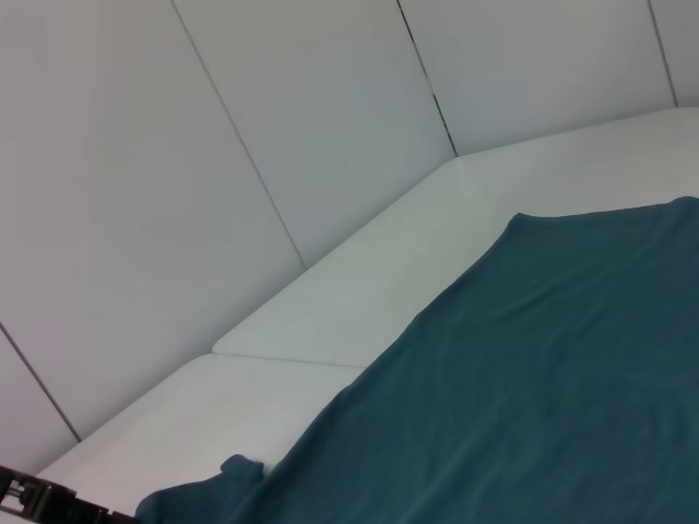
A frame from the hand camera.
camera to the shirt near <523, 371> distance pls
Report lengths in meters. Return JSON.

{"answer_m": 0.498}

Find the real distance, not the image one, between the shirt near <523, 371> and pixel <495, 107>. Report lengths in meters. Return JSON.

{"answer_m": 0.691}

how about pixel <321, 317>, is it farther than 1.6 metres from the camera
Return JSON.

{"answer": false}

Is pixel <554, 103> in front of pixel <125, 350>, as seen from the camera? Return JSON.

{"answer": false}

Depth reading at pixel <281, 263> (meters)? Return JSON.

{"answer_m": 0.983}

